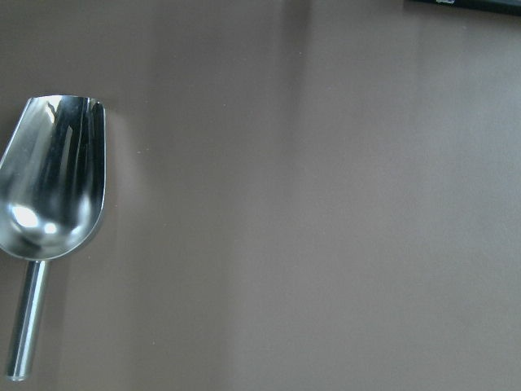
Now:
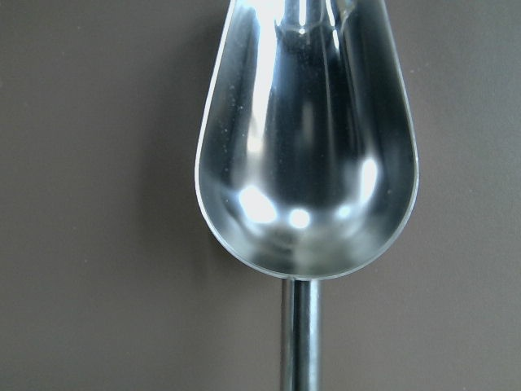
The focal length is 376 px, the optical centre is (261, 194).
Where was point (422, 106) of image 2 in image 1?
[143, 172]
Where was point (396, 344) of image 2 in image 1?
[115, 313]
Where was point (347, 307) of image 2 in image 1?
[88, 287]
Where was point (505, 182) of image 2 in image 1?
[184, 221]
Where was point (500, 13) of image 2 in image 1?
[189, 126]
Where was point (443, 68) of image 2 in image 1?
[156, 153]
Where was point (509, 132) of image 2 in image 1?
[189, 193]
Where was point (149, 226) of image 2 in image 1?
out of view
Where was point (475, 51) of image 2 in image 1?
[174, 145]
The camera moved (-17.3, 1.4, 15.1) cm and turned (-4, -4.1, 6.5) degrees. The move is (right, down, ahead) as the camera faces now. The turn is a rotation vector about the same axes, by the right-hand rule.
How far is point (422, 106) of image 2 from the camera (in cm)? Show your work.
In image 1: (143, 172)
Lens distortion: small
Without the rotation = (143, 172) rotated by (4, 4.1, -6.5) degrees = (168, 158)
Disparity in x = 168 - 422 = -254 px
Pixels from centre = 168 - 261 = -93 px
Depth = (focal length × move right - pixels from centre × move ahead) / disparity = (376 × (-17.3) - (-93) × 15.1) / (-254) = (-6504.8 - (-1404.3)) / (-254) = -5100.5 / (-254) = 20.1 cm
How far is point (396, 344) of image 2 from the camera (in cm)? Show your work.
In image 1: (115, 313)
Lens distortion: small
Without the rotation = (115, 313) rotated by (4, 4.1, -6.5) degrees = (160, 296)
Disparity in x = 160 - 396 = -236 px
Pixels from centre = 160 - 261 = -101 px
Depth = (focal length × move right - pixels from centre × move ahead) / disparity = (376 × (-17.3) - (-101) × 15.1) / (-236) = (-6504.8 - (-1525.1)) / (-236) = -4979.7 / (-236) = 21.1 cm
